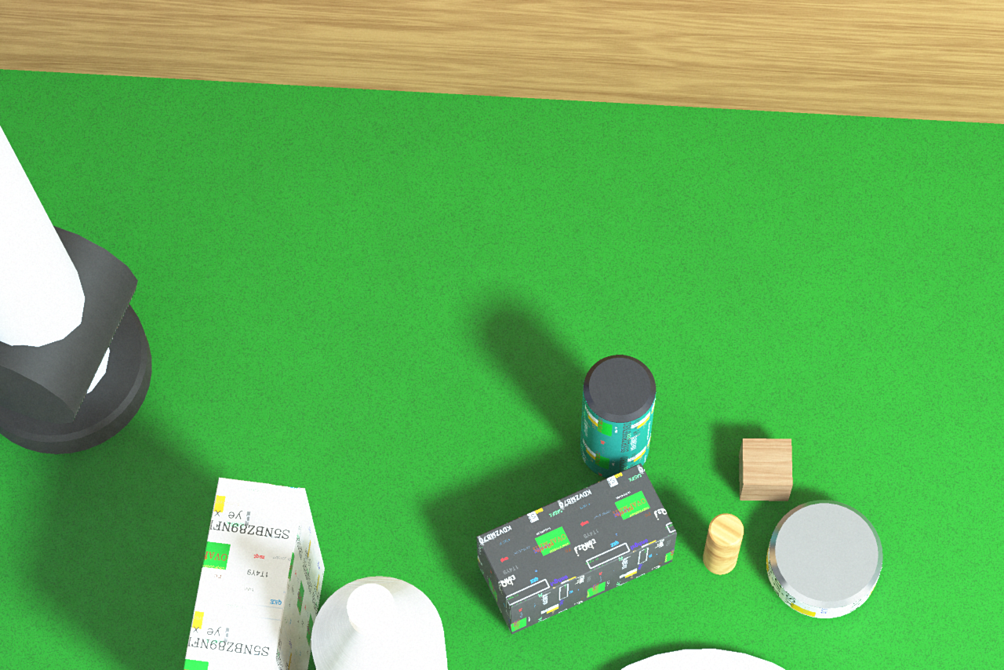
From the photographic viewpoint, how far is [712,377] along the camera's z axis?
6.718 ft

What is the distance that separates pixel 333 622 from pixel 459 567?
299mm

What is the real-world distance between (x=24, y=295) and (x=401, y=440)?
0.34 m

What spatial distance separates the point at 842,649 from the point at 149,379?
22.58 inches

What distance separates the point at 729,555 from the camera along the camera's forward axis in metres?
1.94

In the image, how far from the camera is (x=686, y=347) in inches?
81.01

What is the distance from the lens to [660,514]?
75.96 inches

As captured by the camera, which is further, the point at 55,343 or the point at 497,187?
the point at 497,187

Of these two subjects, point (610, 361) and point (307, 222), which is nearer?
point (610, 361)

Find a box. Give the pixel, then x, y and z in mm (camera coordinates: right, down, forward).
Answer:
[576,548], at (54, 157, 1920)

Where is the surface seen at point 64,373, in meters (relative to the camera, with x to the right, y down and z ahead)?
(-0.320, 0.028, 1.913)

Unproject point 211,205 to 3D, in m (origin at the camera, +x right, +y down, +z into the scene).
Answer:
(-0.234, -0.104, 2.108)

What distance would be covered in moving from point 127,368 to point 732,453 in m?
0.47

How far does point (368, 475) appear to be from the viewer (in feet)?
6.63

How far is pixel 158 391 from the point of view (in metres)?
2.05

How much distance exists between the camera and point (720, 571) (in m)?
1.98

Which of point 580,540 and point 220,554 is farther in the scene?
point 580,540

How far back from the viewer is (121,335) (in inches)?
79.86
